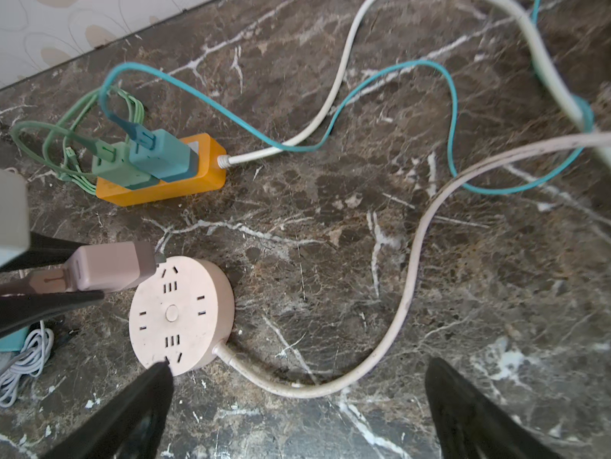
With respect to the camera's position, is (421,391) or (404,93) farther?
(404,93)

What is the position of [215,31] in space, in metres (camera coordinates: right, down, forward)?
(-0.125, -0.255, 0.347)

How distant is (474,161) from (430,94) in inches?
2.90

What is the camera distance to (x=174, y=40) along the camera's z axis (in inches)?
14.49

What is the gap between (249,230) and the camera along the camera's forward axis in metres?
0.27

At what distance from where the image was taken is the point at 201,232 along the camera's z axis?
0.925 feet

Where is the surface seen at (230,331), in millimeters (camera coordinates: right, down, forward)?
(-73, 93, 248)

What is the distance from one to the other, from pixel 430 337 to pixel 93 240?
0.40m

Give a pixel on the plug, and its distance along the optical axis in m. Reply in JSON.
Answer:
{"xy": [108, 266], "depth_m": 0.170}

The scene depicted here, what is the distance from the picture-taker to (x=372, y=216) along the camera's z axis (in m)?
0.23

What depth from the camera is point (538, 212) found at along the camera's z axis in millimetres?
201

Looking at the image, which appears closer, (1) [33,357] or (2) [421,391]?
(2) [421,391]

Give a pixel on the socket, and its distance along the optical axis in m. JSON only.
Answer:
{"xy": [178, 314], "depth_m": 0.235}

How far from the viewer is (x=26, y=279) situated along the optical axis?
0.16m

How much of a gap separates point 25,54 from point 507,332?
2.669 feet

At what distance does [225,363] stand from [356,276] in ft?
0.48

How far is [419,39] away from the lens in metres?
0.26

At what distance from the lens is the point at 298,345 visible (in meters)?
0.23
